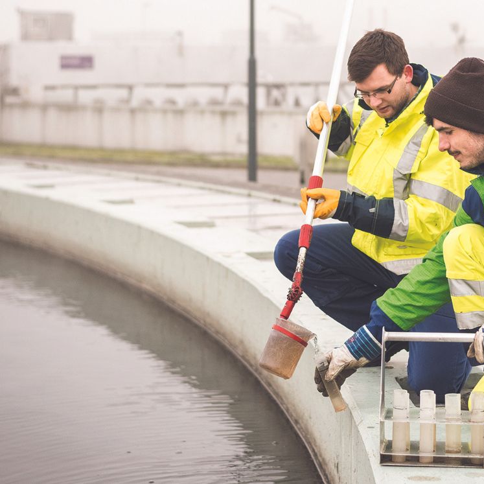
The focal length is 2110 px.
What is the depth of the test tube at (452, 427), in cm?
661.6
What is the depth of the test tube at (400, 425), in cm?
660.4
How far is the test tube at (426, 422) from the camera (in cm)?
658.5
